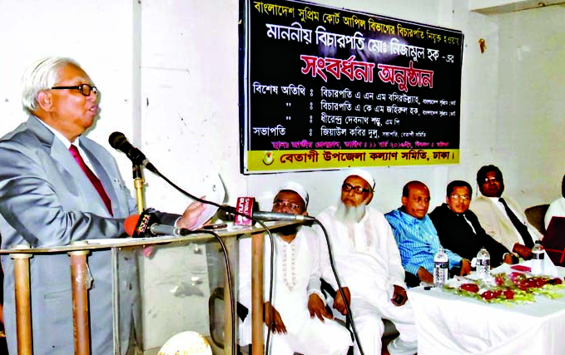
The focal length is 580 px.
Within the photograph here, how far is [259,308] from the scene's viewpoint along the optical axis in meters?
2.31

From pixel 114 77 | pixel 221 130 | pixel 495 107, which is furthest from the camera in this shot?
pixel 495 107

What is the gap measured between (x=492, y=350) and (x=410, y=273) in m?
1.29

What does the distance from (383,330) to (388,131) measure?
1.58 meters

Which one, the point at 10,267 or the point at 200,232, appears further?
the point at 10,267

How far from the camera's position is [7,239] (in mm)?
2310

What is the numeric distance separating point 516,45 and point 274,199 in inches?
115

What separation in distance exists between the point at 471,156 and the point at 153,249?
400cm

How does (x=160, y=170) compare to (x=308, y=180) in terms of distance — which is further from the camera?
(x=308, y=180)

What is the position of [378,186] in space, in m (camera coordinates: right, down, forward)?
(0.73, 0.07, 4.40)

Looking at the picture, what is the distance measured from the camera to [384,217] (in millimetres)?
4149

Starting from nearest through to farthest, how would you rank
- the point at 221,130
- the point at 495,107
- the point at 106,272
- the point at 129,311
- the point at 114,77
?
the point at 129,311 → the point at 106,272 → the point at 114,77 → the point at 221,130 → the point at 495,107

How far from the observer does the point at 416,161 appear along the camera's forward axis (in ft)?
15.3

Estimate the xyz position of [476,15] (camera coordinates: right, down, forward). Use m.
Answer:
(1.72, -1.44, 5.12)

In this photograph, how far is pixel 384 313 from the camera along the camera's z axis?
12.3 ft

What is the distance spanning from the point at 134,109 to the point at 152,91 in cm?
23

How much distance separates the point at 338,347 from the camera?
3302 millimetres

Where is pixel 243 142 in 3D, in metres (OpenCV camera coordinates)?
(-0.24, -0.22, 3.57)

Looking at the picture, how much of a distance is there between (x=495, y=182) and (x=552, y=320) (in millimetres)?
2408

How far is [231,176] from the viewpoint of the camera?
3.58 m

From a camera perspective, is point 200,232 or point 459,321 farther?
point 459,321

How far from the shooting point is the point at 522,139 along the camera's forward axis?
5201 mm

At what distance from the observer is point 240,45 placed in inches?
140
